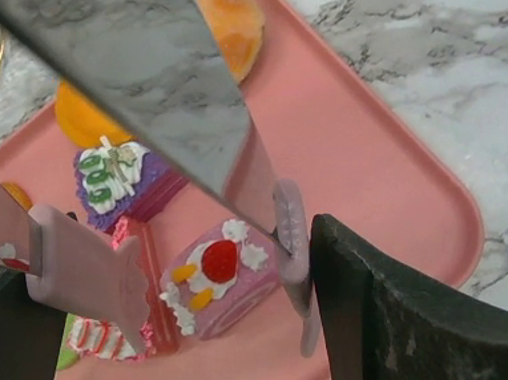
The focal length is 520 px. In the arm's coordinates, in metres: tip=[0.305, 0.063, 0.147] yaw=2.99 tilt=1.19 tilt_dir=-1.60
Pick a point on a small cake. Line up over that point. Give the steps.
Small cake: pixel (124, 180)
Spot straight below the gripper: (266, 261)
Error right in the image ~ -0.073 m
Error up in the image ~ 0.045 m
Image right, in the arm's axes = (cos(yaw), sin(yaw)) = (cos(2.99), sin(2.99)) = (-0.989, 0.151)
Image up, in the arm's axes = (-sin(yaw), cos(yaw)) = (-0.151, -0.989)
Move = error right * image right + error up * image up = -0.073 * (-0.989, 0.151) + 0.045 * (-0.151, -0.989) = (0.065, -0.056) m
Goal = tip + move = (0.305, 0.063) + (0.065, -0.056) = (0.370, 0.007) m
Length of the move = sqrt(0.065**2 + (-0.056)**2) = 0.086 m
Lined up to begin with (within 0.02 m)? 0.086 >= 0.02, so no
